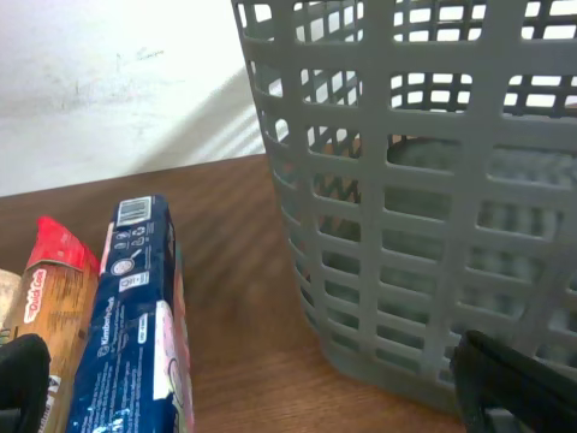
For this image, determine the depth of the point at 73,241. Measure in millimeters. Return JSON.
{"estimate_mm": 356}

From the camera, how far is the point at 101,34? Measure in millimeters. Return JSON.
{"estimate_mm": 485}

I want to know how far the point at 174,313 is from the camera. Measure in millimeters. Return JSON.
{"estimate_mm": 265}

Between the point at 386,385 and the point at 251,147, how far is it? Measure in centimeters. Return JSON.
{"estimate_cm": 43.9}

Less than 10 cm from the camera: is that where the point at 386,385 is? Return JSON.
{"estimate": false}

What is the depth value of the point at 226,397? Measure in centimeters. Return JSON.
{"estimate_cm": 27.0}

